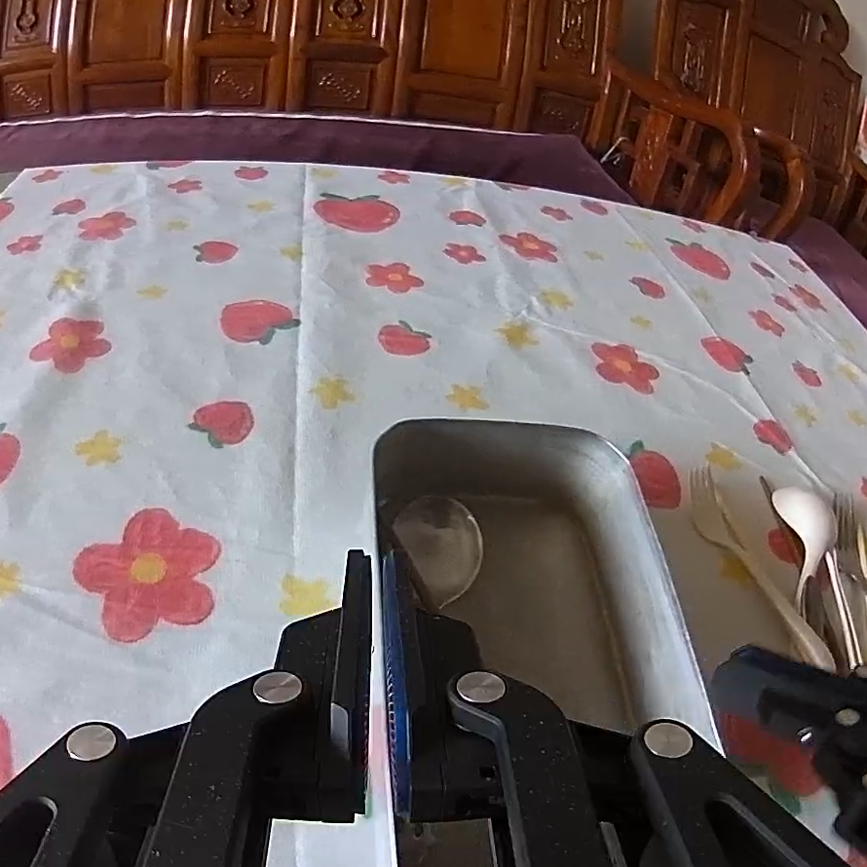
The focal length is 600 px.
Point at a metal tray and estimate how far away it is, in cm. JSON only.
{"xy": [633, 538], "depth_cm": 24.9}
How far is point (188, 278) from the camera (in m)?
0.423
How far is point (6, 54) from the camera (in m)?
0.954
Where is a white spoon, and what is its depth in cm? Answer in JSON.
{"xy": [801, 513], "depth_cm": 29.6}
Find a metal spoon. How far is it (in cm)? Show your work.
Location: (440, 543)
Endpoints: (422, 495), (462, 596)
Span in pixels = sqrt((462 - 422)^2 + (596 - 495)^2) = 109 px
Actual span ≈ 5.0 cm
Distance from the camera = focal length * actual span / span in pixels = 600 * 5.0 / 109 = 27.5 cm
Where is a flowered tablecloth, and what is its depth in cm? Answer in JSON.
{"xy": [146, 362], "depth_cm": 35.0}
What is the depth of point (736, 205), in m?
0.731
